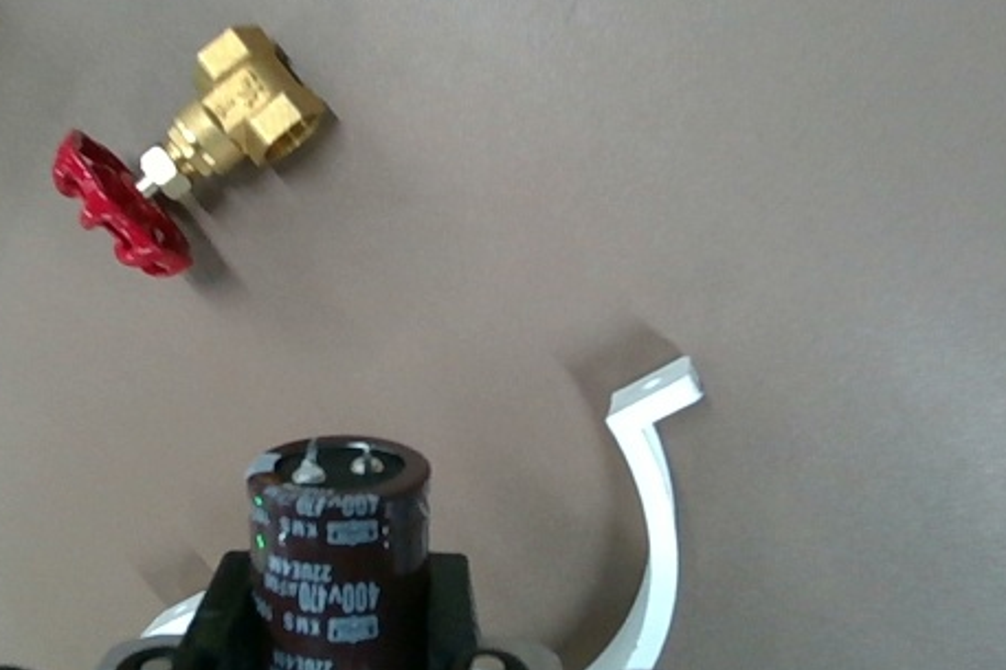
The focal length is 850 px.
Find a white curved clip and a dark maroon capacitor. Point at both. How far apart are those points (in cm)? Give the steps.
White curved clip: pixel (668, 389), depth ≈ 22.8 cm
Dark maroon capacitor: pixel (337, 499), depth ≈ 12.9 cm
Difference across the image ≈ 8.2 cm
Depth difference = 22.8 − 12.9 = 9.9 cm
Total distance = √(difference across the image² + depth difference²) = √(8.2² + 9.9²) = 12.9 cm
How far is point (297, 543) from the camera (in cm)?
13.1
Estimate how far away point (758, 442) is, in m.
0.249
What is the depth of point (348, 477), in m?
0.137
